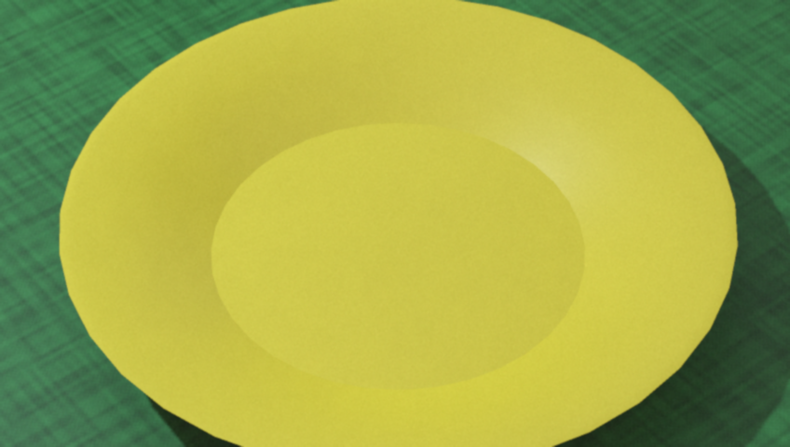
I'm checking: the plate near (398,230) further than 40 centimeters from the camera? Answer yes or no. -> yes
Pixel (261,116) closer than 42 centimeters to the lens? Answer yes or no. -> no
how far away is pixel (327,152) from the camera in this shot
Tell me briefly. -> In this image, the depth of pixel (327,152) is roughly 55.8 centimeters.
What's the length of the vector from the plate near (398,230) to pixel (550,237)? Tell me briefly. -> A straight line from the plate near (398,230) to pixel (550,237) would be 3.9 centimeters long.
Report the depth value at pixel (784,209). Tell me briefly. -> Along the camera's viewing axis, pixel (784,209) is 54.8 centimeters out.
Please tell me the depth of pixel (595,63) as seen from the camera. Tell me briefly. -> The distance between the lens and pixel (595,63) is 56.4 centimeters.
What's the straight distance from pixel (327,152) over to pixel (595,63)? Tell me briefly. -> The Euclidean distance from pixel (327,152) to pixel (595,63) measures 7.7 centimeters.
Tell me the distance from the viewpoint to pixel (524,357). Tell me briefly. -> From the lens, pixel (524,357) is about 50.5 centimeters away.
